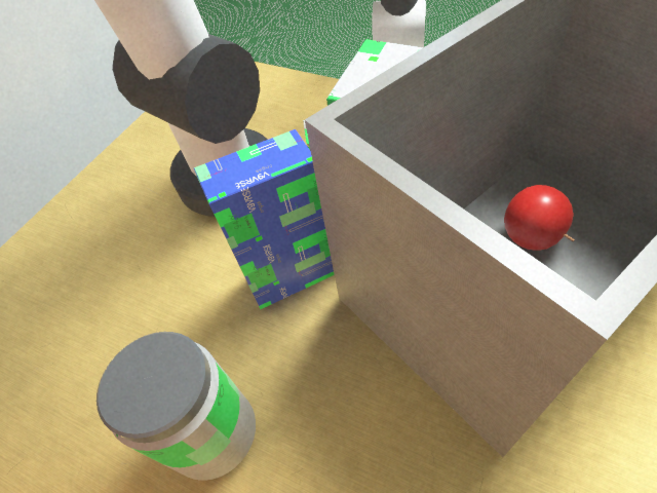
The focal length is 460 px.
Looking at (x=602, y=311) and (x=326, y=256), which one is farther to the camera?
(x=326, y=256)

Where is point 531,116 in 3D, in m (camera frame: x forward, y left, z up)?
(0.476, -0.214, 0.137)

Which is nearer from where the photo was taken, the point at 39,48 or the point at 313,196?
the point at 313,196

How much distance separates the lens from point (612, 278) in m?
0.43

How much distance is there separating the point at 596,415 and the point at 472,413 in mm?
109

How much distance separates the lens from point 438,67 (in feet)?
1.05

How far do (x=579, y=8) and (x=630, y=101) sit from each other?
3.71 inches

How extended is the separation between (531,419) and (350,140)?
7.99 inches

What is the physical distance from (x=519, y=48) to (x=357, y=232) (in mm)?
216

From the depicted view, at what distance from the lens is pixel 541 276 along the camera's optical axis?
0.20 meters

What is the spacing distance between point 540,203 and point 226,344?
0.32 meters

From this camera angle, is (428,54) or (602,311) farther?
(428,54)

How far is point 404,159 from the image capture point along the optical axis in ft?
1.19

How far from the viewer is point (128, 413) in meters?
0.28

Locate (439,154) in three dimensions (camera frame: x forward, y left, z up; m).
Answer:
(0.395, -0.097, 0.080)

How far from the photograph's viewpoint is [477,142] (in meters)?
0.43

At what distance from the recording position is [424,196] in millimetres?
237

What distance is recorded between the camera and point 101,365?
0.45m

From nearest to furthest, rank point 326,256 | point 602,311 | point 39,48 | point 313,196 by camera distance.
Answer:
1. point 602,311
2. point 313,196
3. point 326,256
4. point 39,48

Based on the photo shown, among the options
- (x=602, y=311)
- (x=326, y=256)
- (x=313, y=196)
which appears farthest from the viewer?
(x=326, y=256)

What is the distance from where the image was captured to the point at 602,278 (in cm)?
43.5

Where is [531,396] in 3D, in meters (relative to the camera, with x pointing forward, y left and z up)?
(0.261, -0.117, -0.087)

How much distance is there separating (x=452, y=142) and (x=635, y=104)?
0.17 meters
